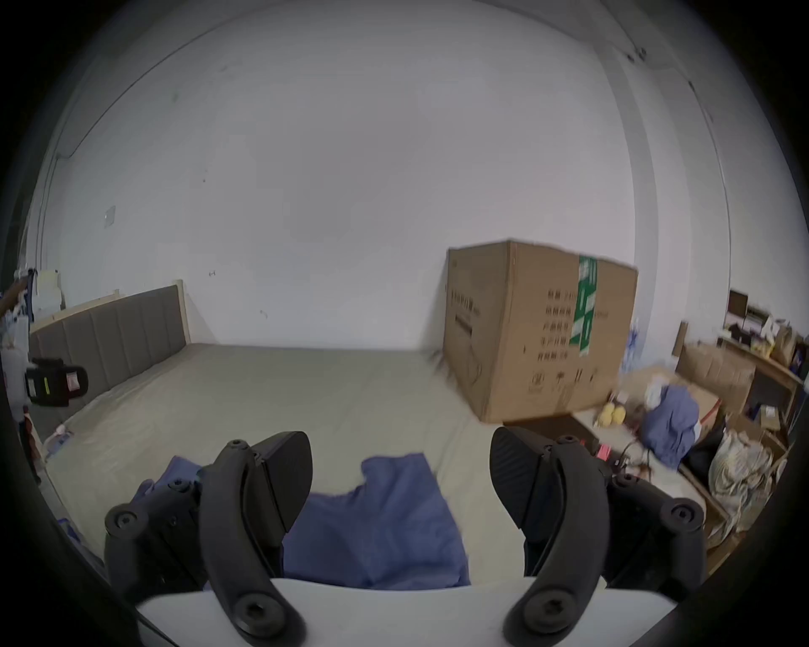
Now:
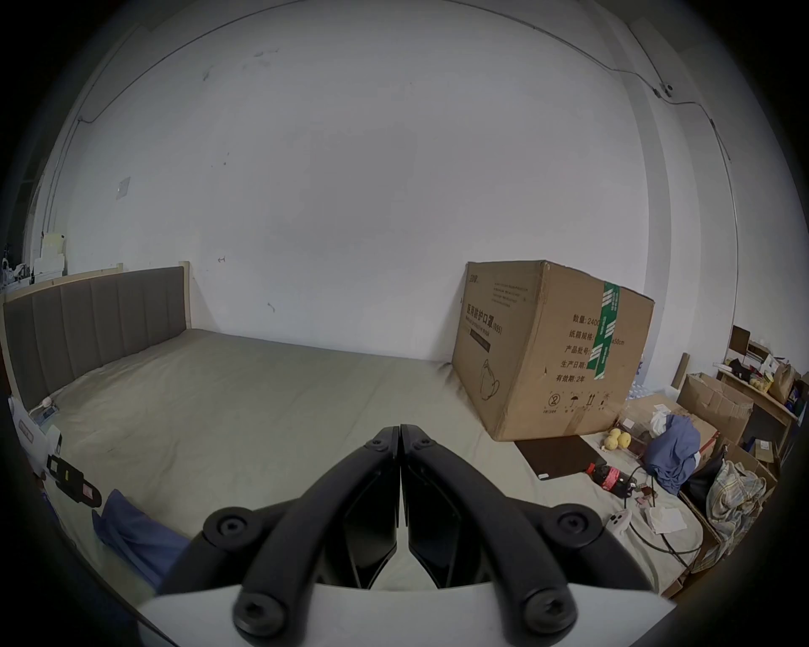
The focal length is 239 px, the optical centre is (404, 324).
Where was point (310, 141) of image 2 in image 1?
[282, 150]
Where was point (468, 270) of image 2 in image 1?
[449, 256]
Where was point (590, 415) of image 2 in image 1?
[580, 391]
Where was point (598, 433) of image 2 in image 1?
[590, 409]
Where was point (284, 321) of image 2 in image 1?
[277, 326]
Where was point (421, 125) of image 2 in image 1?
[389, 120]
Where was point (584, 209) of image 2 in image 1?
[563, 184]
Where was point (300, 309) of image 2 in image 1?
[291, 313]
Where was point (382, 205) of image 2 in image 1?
[358, 204]
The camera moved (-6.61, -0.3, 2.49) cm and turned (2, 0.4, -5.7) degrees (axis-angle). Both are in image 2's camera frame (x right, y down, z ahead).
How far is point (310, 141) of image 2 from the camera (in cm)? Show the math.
In image 1: (282, 150)
Lens distortion: too large to triangulate
Depth by eye: about 88.9 cm
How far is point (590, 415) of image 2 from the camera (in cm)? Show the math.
In image 1: (580, 391)
Lens distortion: too large to triangulate
Depth by eye: about 59.1 cm
